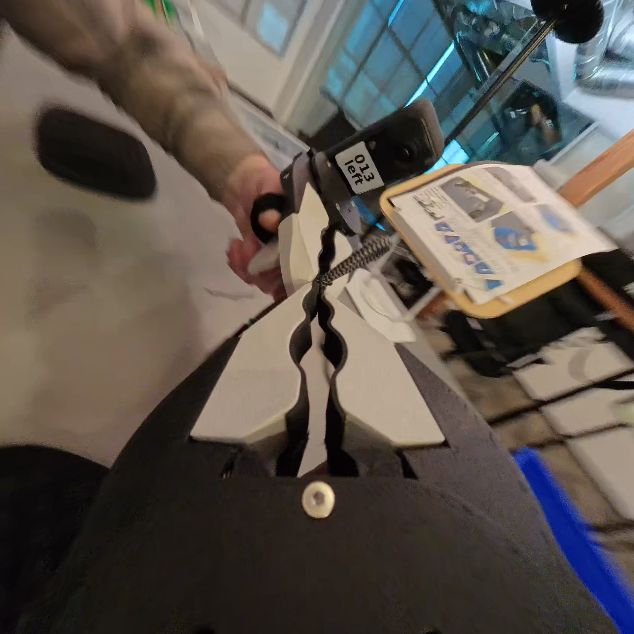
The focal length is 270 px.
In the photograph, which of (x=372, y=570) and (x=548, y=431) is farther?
(x=548, y=431)

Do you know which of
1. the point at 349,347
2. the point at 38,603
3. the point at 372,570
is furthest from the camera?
the point at 38,603

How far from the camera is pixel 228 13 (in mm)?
3747

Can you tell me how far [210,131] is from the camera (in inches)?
10.44

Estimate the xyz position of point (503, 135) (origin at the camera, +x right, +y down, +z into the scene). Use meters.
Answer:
(2.862, -2.781, 4.084)

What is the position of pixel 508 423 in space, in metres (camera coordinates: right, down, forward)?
(2.001, 1.116, 2.787)

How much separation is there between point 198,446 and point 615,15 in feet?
13.085

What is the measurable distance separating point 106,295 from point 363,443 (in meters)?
0.300

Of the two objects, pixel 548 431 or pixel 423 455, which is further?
pixel 548 431

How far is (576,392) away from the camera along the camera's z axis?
1.498 m

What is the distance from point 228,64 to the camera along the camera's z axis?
163.43 inches

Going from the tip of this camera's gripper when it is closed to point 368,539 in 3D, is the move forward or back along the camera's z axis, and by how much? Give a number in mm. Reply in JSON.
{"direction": "back", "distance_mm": 108}

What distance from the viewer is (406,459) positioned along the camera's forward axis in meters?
0.060

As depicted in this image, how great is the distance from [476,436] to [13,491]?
235mm

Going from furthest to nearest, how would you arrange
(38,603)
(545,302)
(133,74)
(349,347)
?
(545,302)
(133,74)
(38,603)
(349,347)

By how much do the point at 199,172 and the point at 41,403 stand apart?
0.240m

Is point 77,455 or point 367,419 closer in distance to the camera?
point 367,419

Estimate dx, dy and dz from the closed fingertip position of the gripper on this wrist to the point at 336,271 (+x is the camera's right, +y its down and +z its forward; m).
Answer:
(0.011, -0.011, -0.002)

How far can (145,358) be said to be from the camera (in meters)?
0.250

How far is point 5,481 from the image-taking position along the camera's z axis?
0.149 meters

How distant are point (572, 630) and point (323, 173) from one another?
0.750 ft

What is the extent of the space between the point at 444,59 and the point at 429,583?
7.298 metres

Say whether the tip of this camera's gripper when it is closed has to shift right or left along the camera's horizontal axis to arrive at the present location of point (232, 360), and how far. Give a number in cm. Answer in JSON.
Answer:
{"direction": "left", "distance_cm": 2.8}

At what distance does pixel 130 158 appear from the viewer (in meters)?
0.390

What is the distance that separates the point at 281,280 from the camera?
8.60 inches

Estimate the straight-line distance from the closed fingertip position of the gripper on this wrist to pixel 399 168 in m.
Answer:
0.134

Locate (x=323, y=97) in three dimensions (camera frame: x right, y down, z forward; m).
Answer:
(0.120, -3.896, 4.730)
